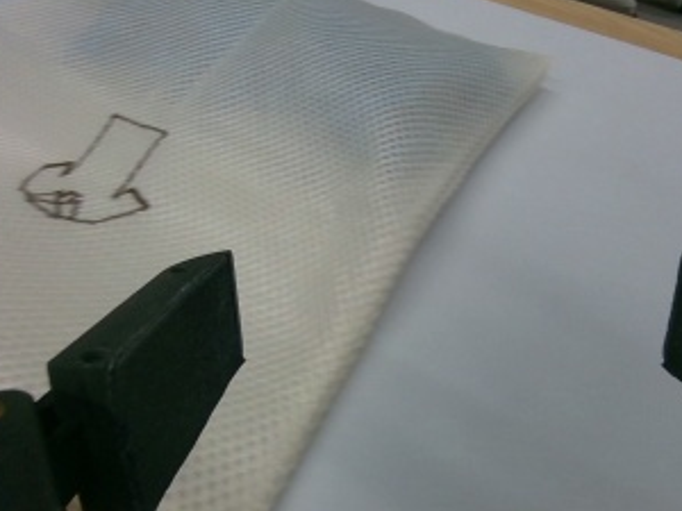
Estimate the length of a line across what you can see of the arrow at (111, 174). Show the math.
Actual size: about 5.8 cm
Opposite edges: (54, 216), (164, 136)
Size in pixels = sqrt((164 - 54)^2 + (216 - 136)^2) = 136 px
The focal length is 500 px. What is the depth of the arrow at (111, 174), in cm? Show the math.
Distance from the camera = focal length * actual size / size in pixels = 500 * 5.8 / 136 = 21.3 cm
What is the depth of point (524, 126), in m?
0.275
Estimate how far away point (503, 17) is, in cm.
36.5
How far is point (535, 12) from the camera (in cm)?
39.4
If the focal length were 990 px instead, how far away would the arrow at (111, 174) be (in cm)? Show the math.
Distance from the camera = focal length * actual size / size in pixels = 990 * 5.8 / 136 = 42.2 cm
